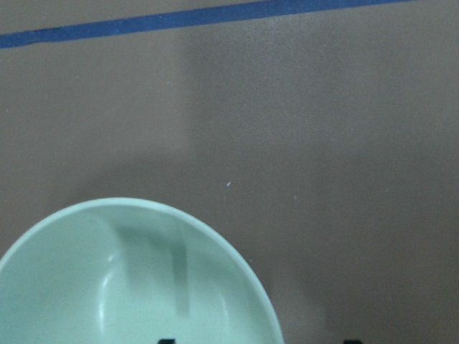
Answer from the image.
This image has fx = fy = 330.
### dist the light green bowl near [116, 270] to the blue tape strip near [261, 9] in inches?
Around 6.7 inches

